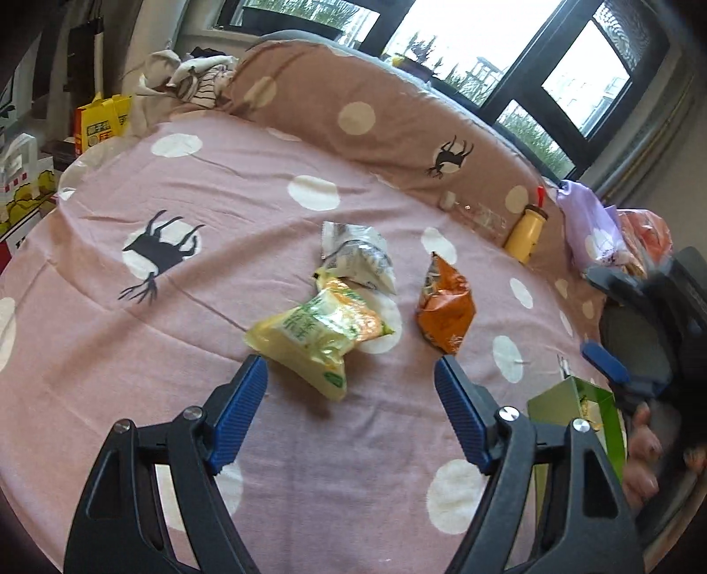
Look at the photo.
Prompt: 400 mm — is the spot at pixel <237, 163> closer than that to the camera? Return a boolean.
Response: true

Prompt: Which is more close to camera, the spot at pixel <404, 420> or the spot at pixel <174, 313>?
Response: the spot at pixel <174, 313>

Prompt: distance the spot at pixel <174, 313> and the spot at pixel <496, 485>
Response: 201 mm

